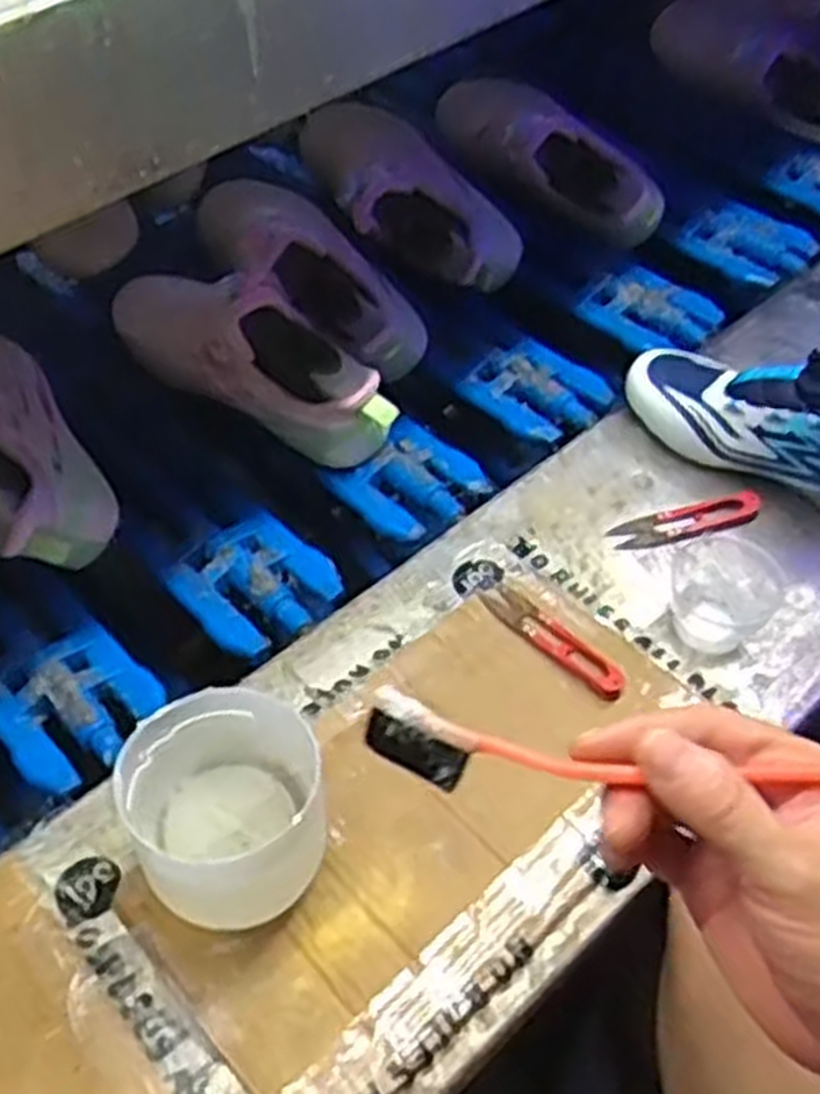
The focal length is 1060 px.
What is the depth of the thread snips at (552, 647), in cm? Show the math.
Opposite edges: (485, 587), (623, 692)
Actual size across the view ≈ 10.3 cm
Apparent size = √((623 − 485)² + (692 − 587)²) = 173 px
Distance from the camera = focal length × actual size / apparent size = 1060 × 10.3 / 173 = 63.1 cm
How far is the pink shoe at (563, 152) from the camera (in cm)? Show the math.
Opposite edges: (443, 92), (662, 219)
Actual size across the view ≈ 22.7 cm
Apparent size = √((662 − 443)² + (219 − 92)²) = 253 px
Distance from the camera = focal length × actual size / apparent size = 1060 × 22.7 / 253 = 95.1 cm
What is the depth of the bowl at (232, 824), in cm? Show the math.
Opposite edges: (218, 687), (218, 931)
Actual size across the view ≈ 12.0 cm
Apparent size = 931 − 687 = 244 px
Distance from the camera = focal length × actual size / apparent size = 1060 × 12.0 / 244 = 52.1 cm
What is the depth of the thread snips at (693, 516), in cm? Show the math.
Opposite edges: (605, 537), (761, 499)
Actual size across the view ≈ 10.6 cm
Apparent size = √((761 − 605)² + (537 − 499)²) = 161 px
Distance from the camera = focal length × actual size / apparent size = 1060 × 10.6 / 161 = 69.8 cm
